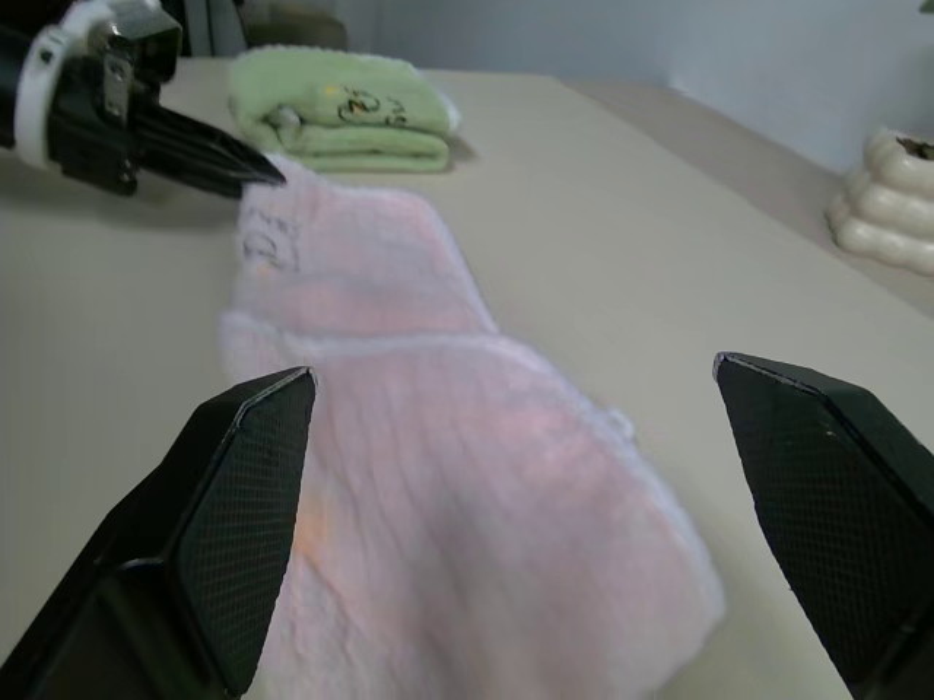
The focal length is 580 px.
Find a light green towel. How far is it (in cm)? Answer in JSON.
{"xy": [336, 110], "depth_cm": 39.9}
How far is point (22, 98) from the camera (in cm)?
25.4
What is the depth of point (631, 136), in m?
0.59
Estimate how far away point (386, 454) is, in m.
0.20
